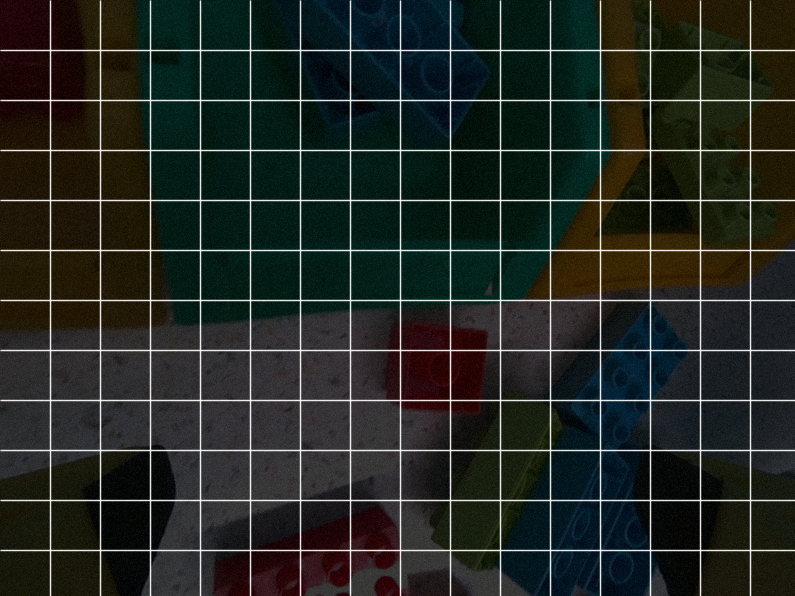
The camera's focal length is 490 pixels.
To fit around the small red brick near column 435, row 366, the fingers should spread 4 cm.
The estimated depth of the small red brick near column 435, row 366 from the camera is 18 cm.
